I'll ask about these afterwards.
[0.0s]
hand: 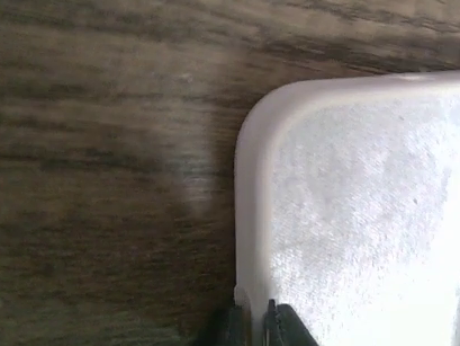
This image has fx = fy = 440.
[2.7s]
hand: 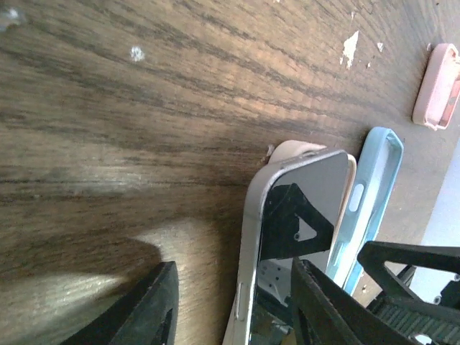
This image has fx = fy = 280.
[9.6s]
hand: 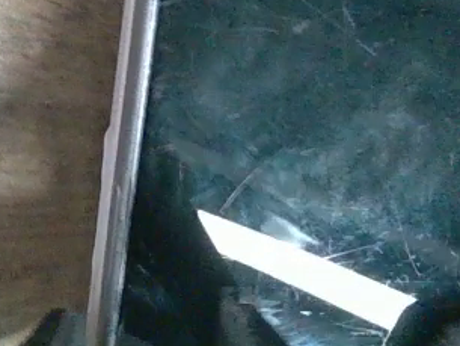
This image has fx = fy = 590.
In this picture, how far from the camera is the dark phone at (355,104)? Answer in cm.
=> 10cm.
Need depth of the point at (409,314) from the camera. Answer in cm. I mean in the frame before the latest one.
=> 11cm.
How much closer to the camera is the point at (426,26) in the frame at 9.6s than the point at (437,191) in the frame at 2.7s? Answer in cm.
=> 49cm.
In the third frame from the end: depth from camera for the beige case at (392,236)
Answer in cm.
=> 11cm.
